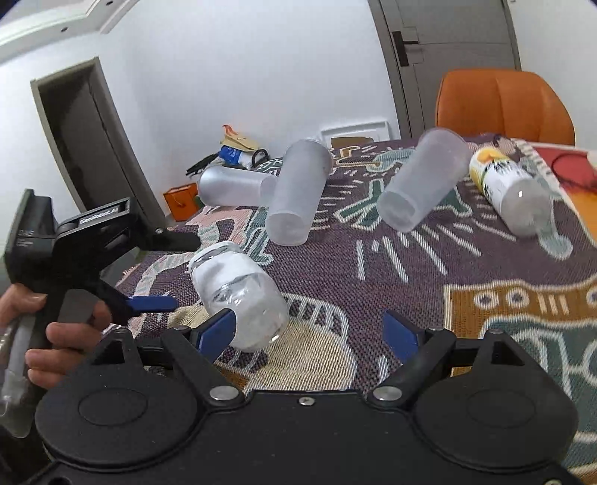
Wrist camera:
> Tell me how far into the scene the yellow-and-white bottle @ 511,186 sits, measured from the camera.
Around 22.0 centimeters.
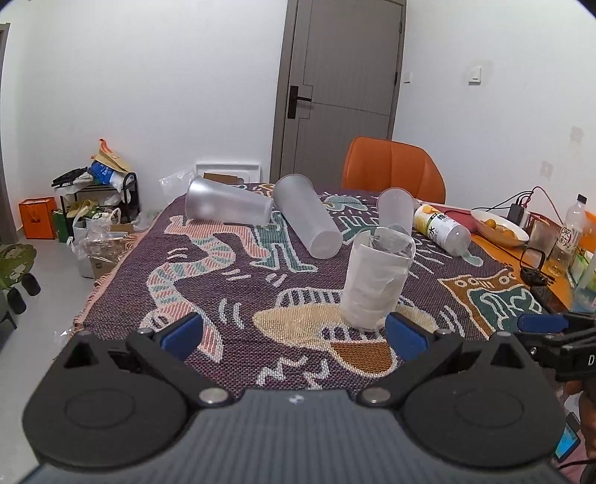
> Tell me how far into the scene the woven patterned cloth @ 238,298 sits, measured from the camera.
Around 31.8 centimeters.
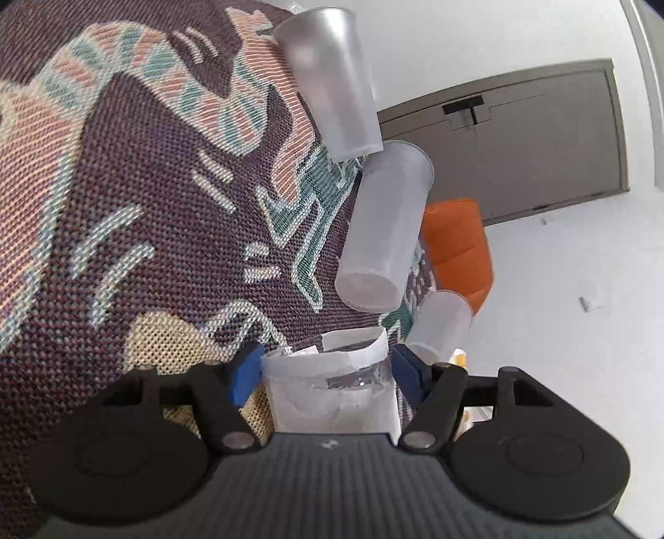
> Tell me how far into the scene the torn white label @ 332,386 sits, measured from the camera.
Around 12.3 centimeters.
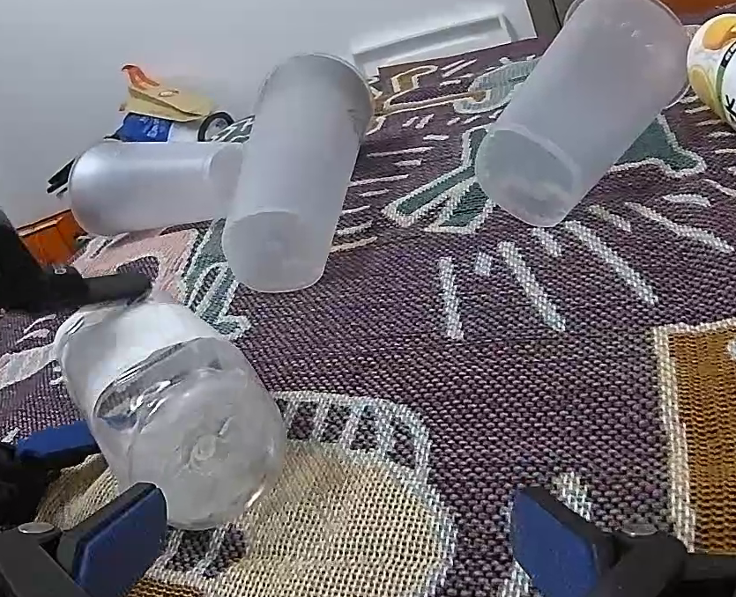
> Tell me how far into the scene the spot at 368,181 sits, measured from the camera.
Around 42.8 centimeters.
